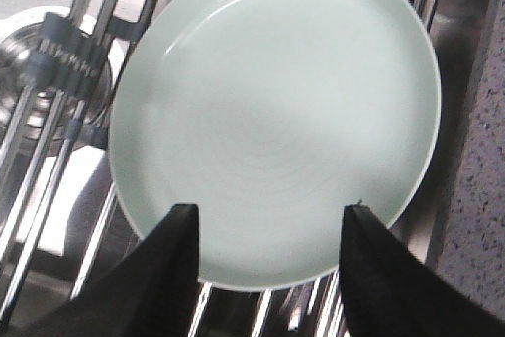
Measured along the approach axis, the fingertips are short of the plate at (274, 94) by 15.3 centimetres.
